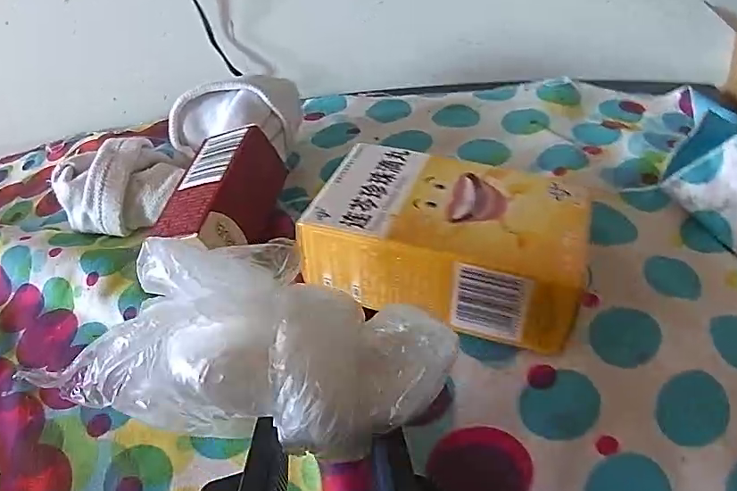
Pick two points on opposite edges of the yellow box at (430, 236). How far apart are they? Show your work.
Real size ≈ 8.5 cm
Edges: (308, 205), (588, 276)
Apparent size = sqrt((588 - 308)^2 + (276 - 205)^2) = 289 px
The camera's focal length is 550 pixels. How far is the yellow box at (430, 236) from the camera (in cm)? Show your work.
Distance = focal length * real size / apparent size = 550 * 8.5 / 289 = 16.2 cm
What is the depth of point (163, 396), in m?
0.114
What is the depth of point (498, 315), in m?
0.153
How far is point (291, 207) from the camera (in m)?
0.233
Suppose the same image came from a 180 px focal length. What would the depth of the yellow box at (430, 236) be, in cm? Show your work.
Distance = focal length * real size / apparent size = 180 * 8.5 / 289 = 5.3 cm
